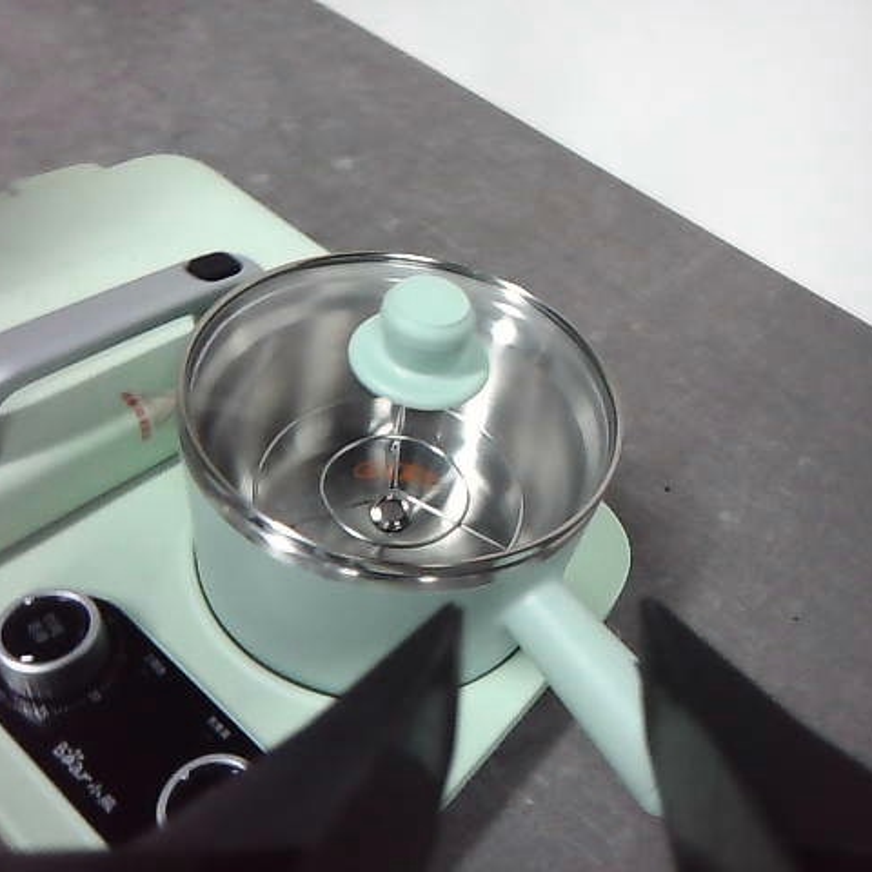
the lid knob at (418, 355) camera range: 10.7 in
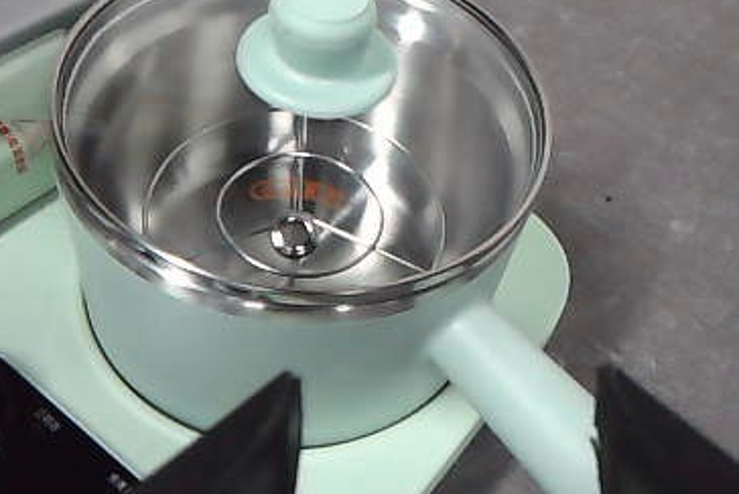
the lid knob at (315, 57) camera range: 10.5 in
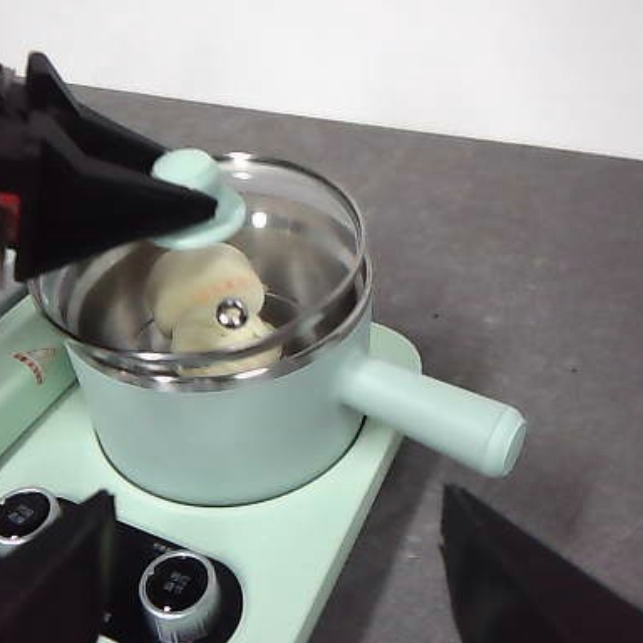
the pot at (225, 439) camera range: 13.4 in
